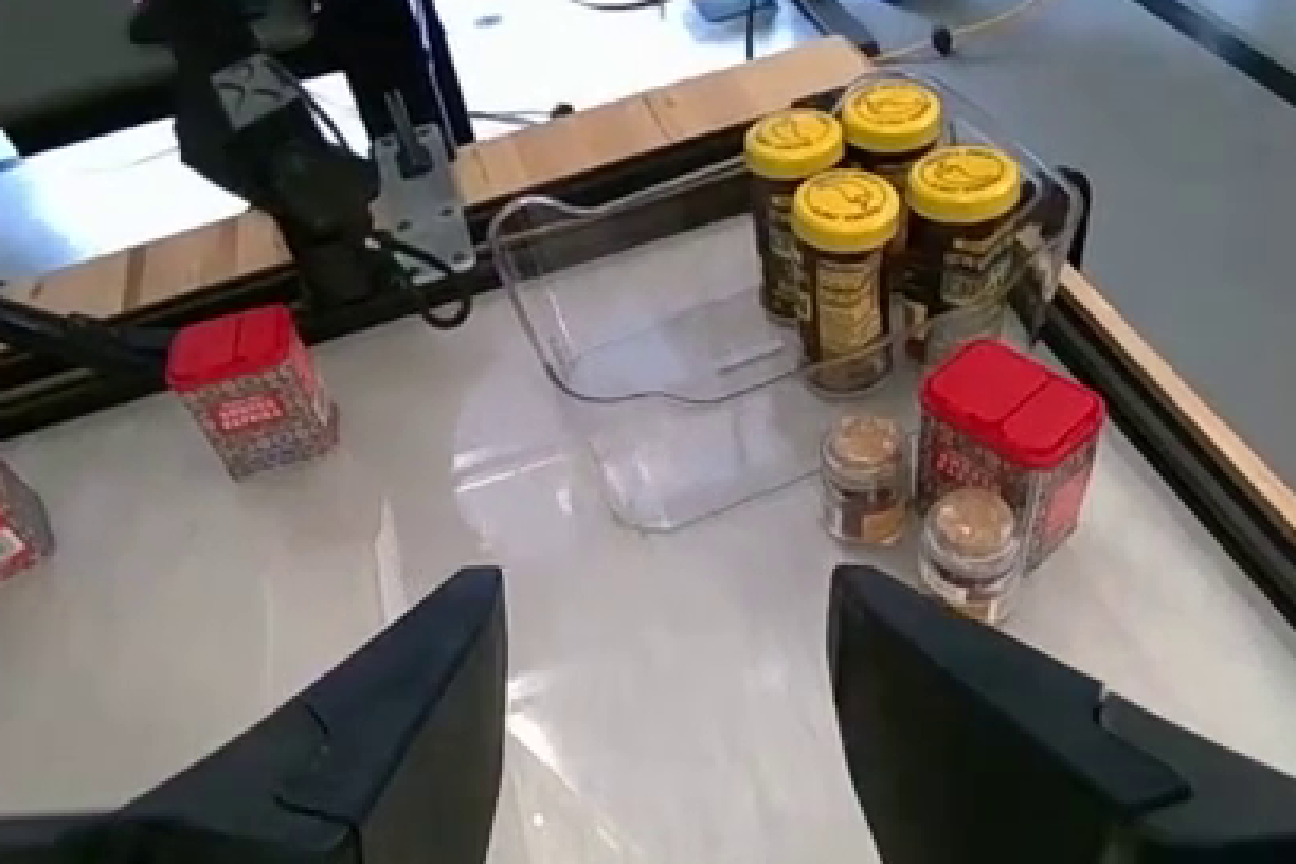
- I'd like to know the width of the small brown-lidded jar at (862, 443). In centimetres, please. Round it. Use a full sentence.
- The width across the small brown-lidded jar at (862, 443) works out to 4 centimetres.
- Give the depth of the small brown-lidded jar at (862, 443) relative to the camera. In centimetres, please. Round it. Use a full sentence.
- The camera sees the small brown-lidded jar at (862, 443) at a depth of 45 centimetres.
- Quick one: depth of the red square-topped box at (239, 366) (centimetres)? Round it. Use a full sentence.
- In this image, the depth of the red square-topped box at (239, 366) is roughly 54 centimetres.
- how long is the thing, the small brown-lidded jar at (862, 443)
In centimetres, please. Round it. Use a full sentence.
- In the real world, the longest dimension of the small brown-lidded jar at (862, 443) is about 6 centimetres.
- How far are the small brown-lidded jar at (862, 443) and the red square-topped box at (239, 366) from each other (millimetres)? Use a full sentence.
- The direct distance between the small brown-lidded jar at (862, 443) and the red square-topped box at (239, 366) works out to 319 millimetres.
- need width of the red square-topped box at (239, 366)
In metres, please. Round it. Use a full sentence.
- A grasp on the red square-topped box at (239, 366) requires a jaw opening of about 0.07 metres.
